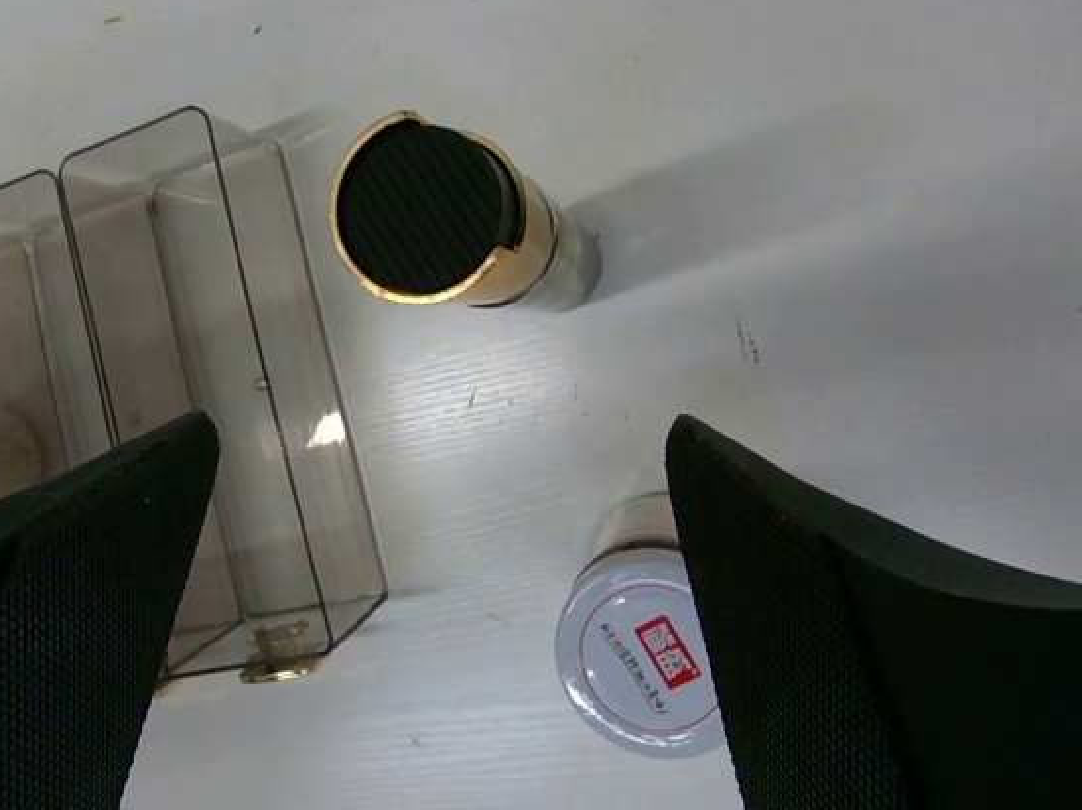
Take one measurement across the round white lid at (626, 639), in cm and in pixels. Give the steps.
Actual size: about 6.0 cm
Endpoints: (607, 559), (655, 756)
Size in the image = sqrt((655 - 607)^2 + (756 - 559)^2) = 203 px
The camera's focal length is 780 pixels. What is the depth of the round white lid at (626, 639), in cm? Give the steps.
Distance = focal length * actual size / size in the image = 780 * 6.0 / 203 = 23.1 cm
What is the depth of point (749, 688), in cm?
10.3
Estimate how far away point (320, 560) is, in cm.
36.4
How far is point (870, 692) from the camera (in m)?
0.073
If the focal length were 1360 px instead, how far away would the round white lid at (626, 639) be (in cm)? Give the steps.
Distance = focal length * actual size / size in the image = 1360 * 6.0 / 203 = 40.2 cm
